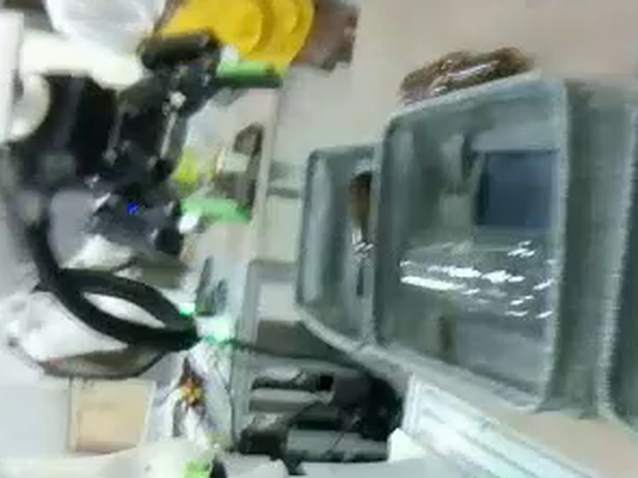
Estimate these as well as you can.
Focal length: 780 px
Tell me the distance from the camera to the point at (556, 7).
647 mm or so.
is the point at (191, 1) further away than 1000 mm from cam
yes
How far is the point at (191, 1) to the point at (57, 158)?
Estimated: 2143 mm.
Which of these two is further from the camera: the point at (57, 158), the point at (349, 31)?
It's the point at (349, 31).
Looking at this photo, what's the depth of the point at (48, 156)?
Its depth is about 493 mm.
